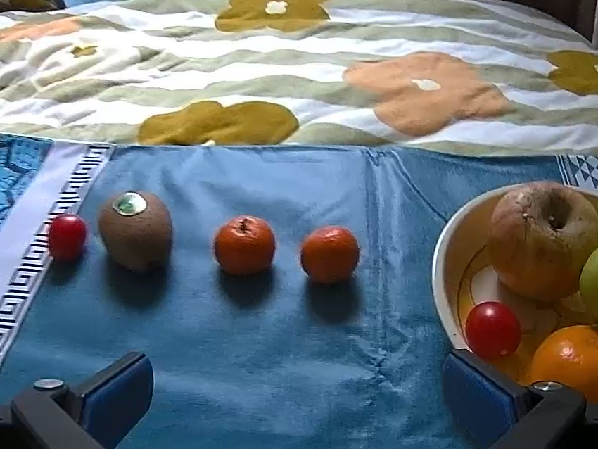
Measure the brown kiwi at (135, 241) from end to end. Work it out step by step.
Actual size ≈ 5.3 cm
Edge pixels: (135, 191), (135, 271)
Size in pixels = 271 - 191 = 80 px
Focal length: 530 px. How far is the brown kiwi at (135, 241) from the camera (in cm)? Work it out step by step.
Distance = focal length × actual size / size in pixels = 530 × 5.3 / 80 = 35.1 cm
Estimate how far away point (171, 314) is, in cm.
31.5
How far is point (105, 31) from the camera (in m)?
1.098
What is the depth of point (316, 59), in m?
0.961
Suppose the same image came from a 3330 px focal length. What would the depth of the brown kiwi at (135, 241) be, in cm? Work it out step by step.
Distance = focal length × actual size / size in pixels = 3330 × 5.3 / 80 = 220.6 cm
